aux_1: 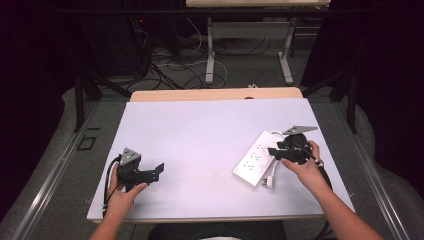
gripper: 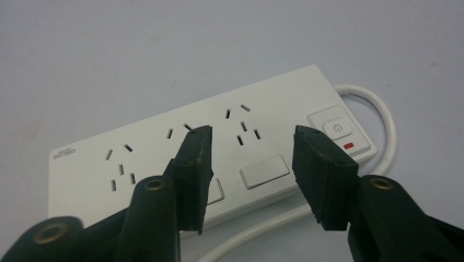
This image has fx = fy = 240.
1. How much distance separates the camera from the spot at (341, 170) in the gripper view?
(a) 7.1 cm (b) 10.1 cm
a
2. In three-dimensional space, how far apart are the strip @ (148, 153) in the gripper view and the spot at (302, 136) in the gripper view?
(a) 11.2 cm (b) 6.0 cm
a
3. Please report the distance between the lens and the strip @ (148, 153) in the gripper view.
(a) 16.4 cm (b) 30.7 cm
a
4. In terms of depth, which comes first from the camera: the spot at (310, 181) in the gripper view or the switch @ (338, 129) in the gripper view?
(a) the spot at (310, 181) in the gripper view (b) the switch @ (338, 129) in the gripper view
a
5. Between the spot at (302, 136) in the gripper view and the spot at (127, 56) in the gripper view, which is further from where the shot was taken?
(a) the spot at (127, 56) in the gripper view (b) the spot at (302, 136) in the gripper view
a
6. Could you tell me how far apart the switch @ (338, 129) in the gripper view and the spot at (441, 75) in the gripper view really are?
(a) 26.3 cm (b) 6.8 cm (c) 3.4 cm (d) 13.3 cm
d
